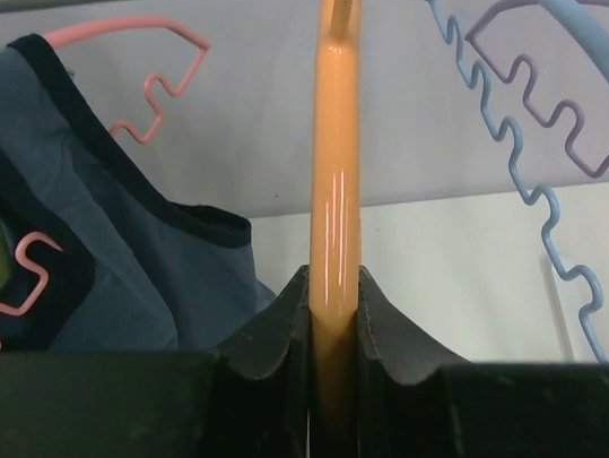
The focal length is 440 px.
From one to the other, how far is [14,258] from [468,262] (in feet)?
1.82

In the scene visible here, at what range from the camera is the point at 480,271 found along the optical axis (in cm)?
63.1

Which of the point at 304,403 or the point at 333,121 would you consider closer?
the point at 304,403

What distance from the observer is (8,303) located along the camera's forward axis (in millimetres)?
281

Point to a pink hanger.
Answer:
[123, 25]

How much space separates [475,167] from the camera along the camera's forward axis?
2.172 feet

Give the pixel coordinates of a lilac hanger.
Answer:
(597, 0)

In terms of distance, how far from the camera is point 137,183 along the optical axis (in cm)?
32.6

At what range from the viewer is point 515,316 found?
0.59 metres

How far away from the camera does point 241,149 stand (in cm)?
62.2

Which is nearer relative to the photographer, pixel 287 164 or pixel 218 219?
pixel 218 219

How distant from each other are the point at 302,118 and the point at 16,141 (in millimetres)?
381

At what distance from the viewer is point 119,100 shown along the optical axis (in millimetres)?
539

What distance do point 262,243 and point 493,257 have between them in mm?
356

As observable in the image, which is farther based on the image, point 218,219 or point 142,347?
point 218,219

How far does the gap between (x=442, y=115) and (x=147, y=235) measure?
1.350 feet

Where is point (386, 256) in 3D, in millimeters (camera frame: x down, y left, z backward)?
(41, -127, -671)

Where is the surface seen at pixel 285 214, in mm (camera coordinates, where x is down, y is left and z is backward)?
(-25, 31, -744)

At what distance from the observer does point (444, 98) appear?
0.55 metres
